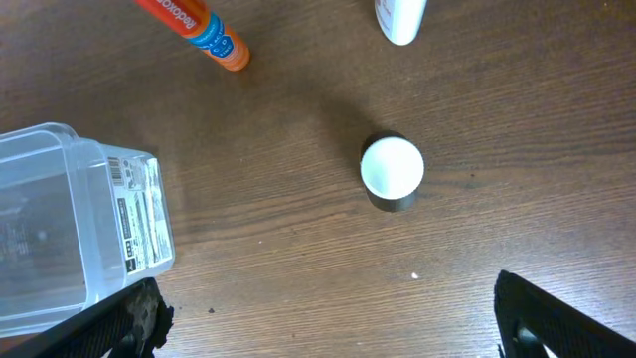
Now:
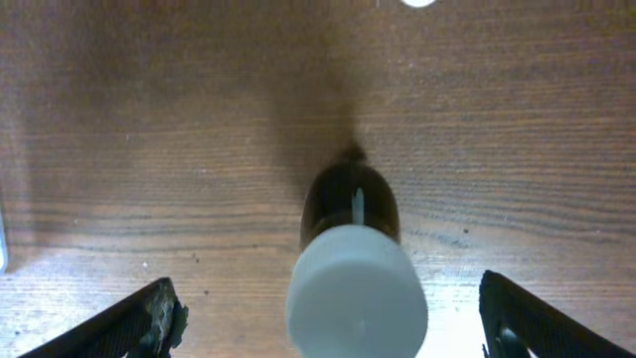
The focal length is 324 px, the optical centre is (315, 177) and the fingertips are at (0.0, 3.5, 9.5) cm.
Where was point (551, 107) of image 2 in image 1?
[506, 83]
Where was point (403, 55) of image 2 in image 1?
[402, 73]
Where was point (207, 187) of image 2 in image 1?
[294, 181]
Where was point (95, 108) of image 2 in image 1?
[221, 147]
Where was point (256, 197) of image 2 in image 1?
[327, 181]
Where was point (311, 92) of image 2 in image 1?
[350, 108]
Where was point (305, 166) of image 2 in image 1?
[355, 154]
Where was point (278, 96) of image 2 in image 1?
[331, 115]
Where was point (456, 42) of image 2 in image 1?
[433, 59]
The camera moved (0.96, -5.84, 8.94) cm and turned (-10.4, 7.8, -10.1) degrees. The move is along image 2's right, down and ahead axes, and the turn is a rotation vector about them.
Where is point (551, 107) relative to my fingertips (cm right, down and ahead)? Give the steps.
In image 1: (506, 83)
Lens distortion: small
Corrected for the turn = (506, 83) rotated by (10.4, -7.8, 10.1) degrees = (478, 57)
Parallax in x = 478 - 551 = -73 px
Pixels from centre = 478 - 315 = 163 px
Depth = (focal length · move right - pixels from centre · move ahead) / parallax = (324 · 0.96 - 163 · 8.94) / (-73) = (311.04 - 1457.22) / (-73) = -1146.18 / (-73) = 15.7 cm
Right of the camera ≈ 11.6 cm
Down from the camera ≈ -3.5 cm
From the fingertips = (right, down, depth) - fingertips = (11.6, -3.5, 15.7) - (0.0, 3.5, 9.5) = (11.6, -7.0, 6.2) cm
Between the fingers? no
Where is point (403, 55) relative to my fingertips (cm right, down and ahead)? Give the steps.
In image 1: (402, 73)
Lens distortion: small
Corrected for the turn = (402, 73) rotated by (10.4, -7.8, 10.1) degrees = (384, 22)
Parallax in y = 22 - 55 = -33 px
Pixels from centre = 22 - 177 = -155 px
Depth = (focal length · move down - pixels from centre · move ahead) / parallax = (324 · (-5.84) - (-155) · 8.94) / (-33) = (-1892.16 - (-1385.7)) / (-33) = -506.46 / (-33) = 15.3 cm
Right of the camera = (x - centre x) · depth / focal length = (403 - 315) · 15.3 / 324 = 4.2 cm
Down from the camera = (y - centre y) · depth / focal length = (55 - 177) · 15.3 / 324 = -5.8 cm
From the fingertips = (right, down, depth) - fingertips = (4.2, -5.8, 15.3) - (0.0, 3.5, 9.5) = (4.2, -9.3, 5.8) cm
Between the fingers? no
